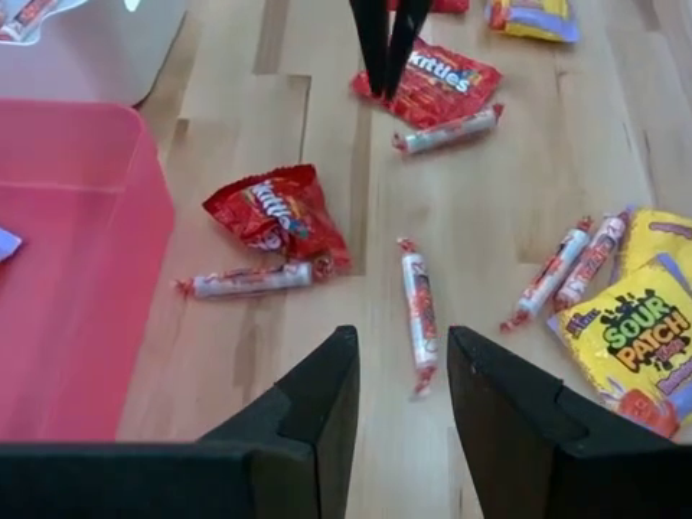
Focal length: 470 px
Question: What about the pink basket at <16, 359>, within 20 centimeters of the jaw tips?
Answer: No.

Question: How far should I advance the hand so its fingertips are level with the red candy packet at <449, 85> in cm? Roughly is fine.
Answer: ~25 centimeters.

Question: Estimate how far the white bin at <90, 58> sits to the left or right of the gripper tips. Report lengths in cm. Roughly is fine.
Answer: Left 17 centimeters.

Question: Determine the lateral and vertical displacement of the end effector required to align it with the red candy packet at <449, 85> in the tool frame. Report lengths in cm. Roughly is fine.
Answer: Right 5 centimeters, up 6 centimeters.

